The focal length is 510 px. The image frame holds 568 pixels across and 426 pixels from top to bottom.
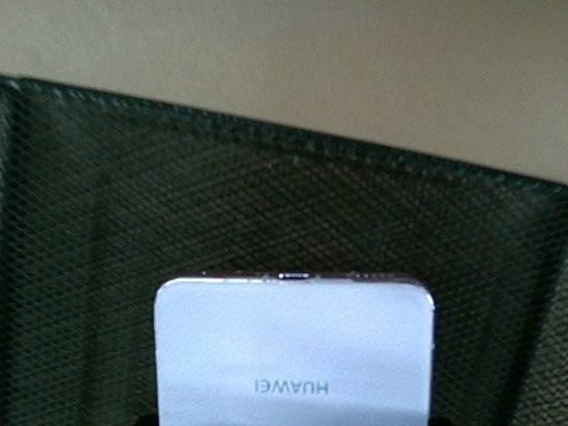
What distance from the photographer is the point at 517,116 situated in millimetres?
208

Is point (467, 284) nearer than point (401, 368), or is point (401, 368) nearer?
point (401, 368)

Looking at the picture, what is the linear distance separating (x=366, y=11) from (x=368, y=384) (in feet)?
0.48

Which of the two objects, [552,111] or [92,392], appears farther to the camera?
[92,392]

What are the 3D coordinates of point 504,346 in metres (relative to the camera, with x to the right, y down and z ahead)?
(0.101, 0.061, 0.221)

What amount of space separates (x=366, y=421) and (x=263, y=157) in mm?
116

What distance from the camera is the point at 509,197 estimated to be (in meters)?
0.21

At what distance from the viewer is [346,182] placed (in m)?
0.21

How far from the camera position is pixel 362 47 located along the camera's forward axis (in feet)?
0.68

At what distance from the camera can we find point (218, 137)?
214mm

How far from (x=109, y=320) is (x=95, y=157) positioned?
71mm

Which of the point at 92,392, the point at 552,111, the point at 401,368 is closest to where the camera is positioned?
the point at 401,368

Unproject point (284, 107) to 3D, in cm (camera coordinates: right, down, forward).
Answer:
(0.1, -4.3, 21.4)

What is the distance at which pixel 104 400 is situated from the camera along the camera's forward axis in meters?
0.24

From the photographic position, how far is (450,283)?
21.8 centimetres

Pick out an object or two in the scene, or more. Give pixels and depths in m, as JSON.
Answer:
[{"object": "small squarish phone", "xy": [293, 409], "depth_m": 0.140}]

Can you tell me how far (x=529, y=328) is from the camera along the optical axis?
0.22 m
